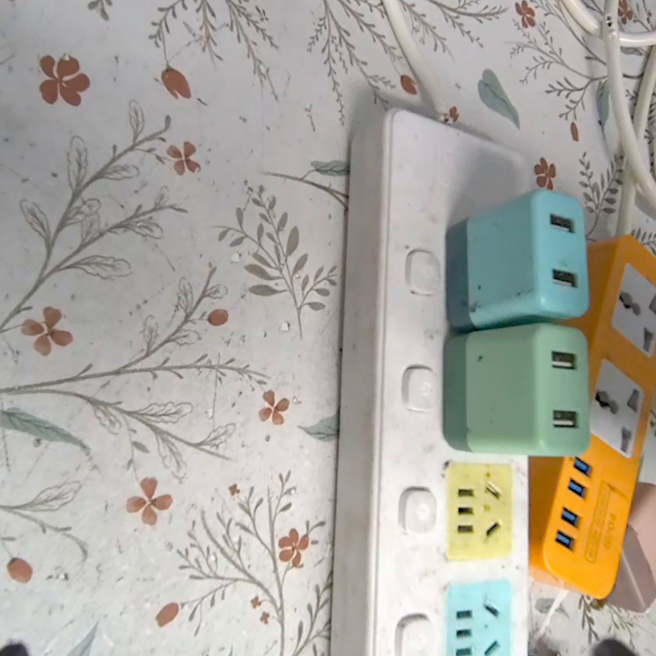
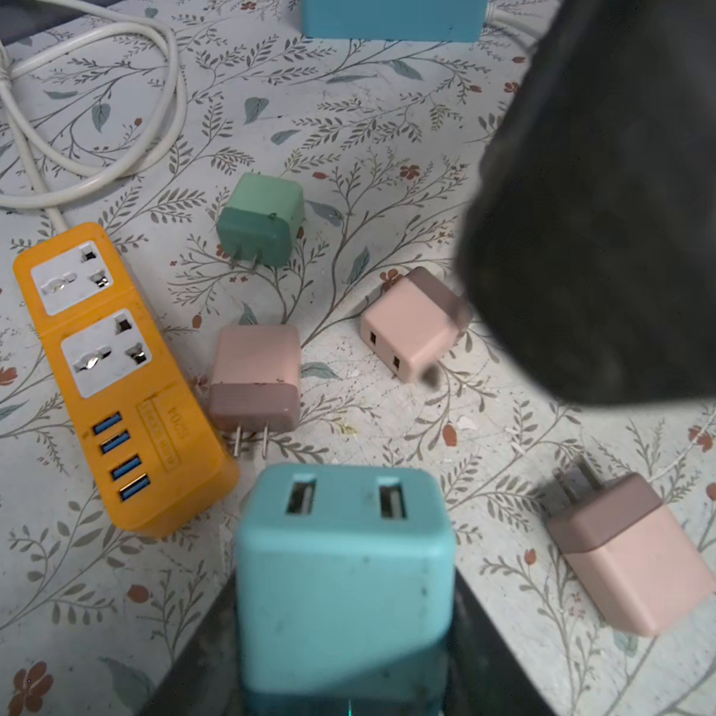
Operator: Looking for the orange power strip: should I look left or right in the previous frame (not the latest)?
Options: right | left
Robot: right
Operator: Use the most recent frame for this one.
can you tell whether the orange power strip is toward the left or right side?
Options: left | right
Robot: left
